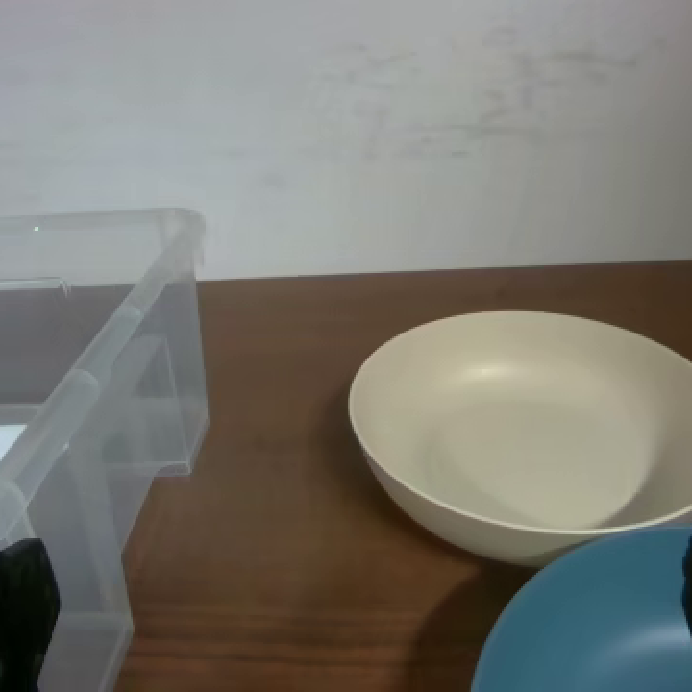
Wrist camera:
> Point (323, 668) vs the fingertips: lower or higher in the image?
In the image, point (323, 668) appears lower than the fingertips.
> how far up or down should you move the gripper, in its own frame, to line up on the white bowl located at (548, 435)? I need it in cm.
Shift 14.0 centimeters down.
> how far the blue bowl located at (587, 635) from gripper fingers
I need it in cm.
19.6 centimeters away.
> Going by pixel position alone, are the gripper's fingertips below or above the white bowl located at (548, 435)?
In the 2D image, the gripper's fingertips are below the white bowl located at (548, 435).
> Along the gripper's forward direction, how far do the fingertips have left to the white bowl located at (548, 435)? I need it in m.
Close to 0.255 meters.
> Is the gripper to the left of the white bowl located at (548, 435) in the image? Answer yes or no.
Yes.
